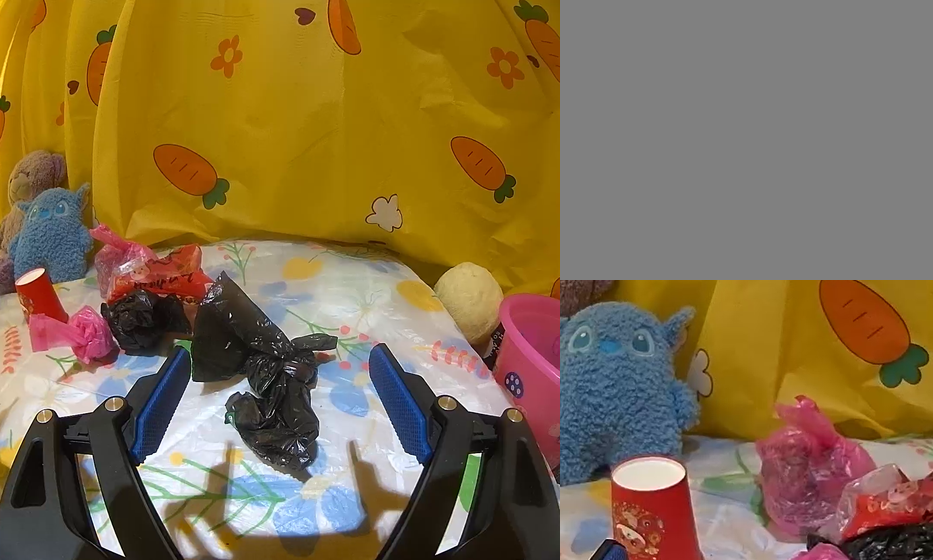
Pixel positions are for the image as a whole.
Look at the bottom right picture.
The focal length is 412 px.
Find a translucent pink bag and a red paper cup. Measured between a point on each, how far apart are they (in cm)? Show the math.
Translucent pink bag: at (808, 465), depth ~ 33.3 cm
Red paper cup: at (656, 534), depth ~ 24.9 cm
Difference across the image ~ 10.7 cm
Depth difference = 33.3 - 24.9 = 8.4 cm
Straight-line distance = sqrt(difference across the image**2 + depth difference**2) = sqrt(10.7**2 + 8.4**2) = 13.6 cm
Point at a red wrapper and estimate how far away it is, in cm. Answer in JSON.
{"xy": [926, 506], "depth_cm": 26.2}
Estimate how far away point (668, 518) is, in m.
0.25
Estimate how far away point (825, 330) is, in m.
0.48
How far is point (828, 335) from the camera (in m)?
0.49
